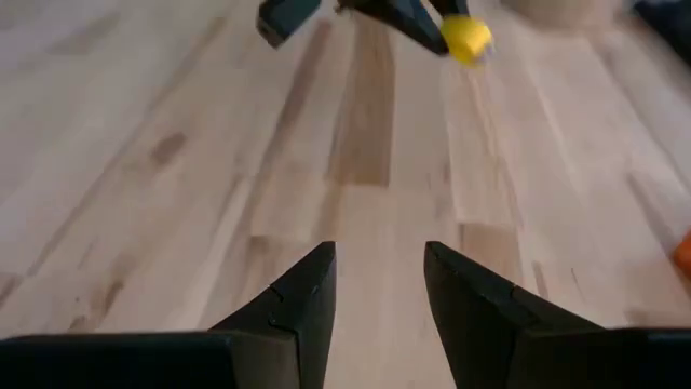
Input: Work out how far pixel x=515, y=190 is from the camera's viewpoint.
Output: 0.240 m
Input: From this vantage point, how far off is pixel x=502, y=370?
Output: 0.063 m
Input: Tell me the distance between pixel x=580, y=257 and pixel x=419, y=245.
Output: 0.099 m
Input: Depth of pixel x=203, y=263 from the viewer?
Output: 0.188 m
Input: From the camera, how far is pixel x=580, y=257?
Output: 0.210 m
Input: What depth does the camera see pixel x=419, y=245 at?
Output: 0.206 m
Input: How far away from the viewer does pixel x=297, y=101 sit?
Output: 0.280 m
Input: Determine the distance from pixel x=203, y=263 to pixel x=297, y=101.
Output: 0.149 m
